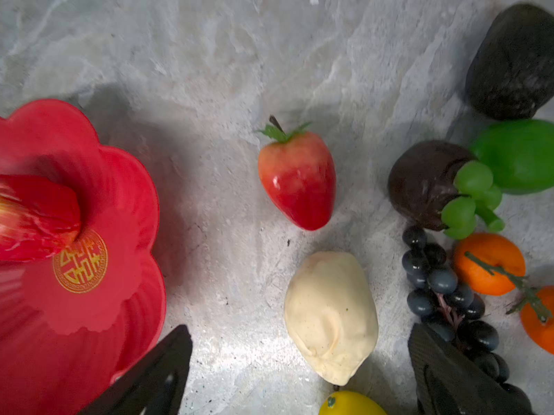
Give me the direct distance from the beige pear near x=331, y=315 to pixel x=111, y=171. Measure in inches.
8.4
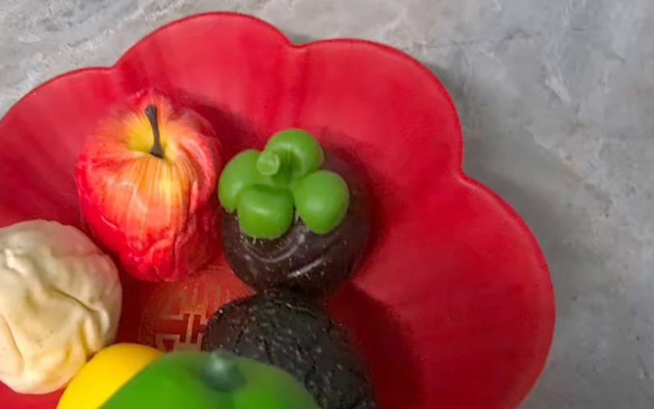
Give me the direct distance from pixel x=647, y=397 to the fruit bowl near x=470, y=300. Measure in inches.
2.9
